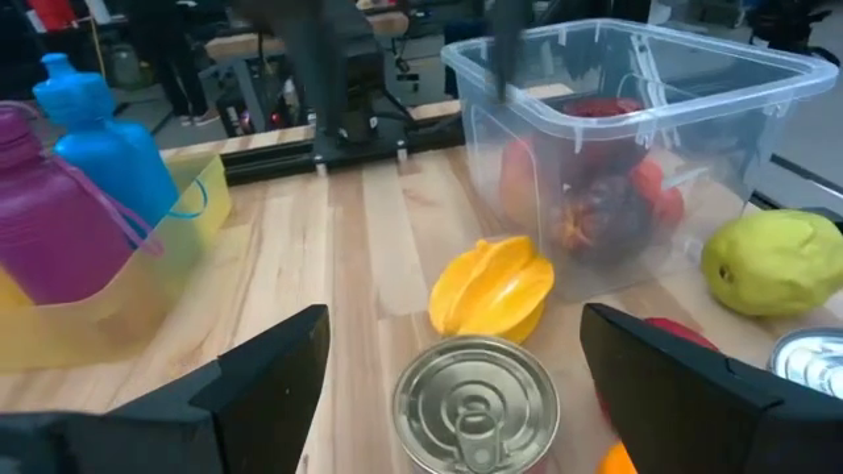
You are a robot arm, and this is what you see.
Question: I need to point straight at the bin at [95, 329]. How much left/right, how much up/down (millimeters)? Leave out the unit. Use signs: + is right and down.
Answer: [-249, 109]

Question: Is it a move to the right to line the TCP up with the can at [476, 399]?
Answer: yes

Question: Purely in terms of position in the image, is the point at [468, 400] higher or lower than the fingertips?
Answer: lower

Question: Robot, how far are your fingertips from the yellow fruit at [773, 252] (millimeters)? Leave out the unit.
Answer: 254

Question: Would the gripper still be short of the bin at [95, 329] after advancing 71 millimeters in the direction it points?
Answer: yes

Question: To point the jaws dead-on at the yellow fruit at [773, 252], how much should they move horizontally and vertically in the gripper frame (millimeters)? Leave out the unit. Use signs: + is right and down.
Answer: [204, 39]

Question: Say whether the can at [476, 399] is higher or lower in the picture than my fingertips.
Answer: lower

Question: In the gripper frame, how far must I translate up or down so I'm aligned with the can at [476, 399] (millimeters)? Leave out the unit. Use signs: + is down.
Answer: 97

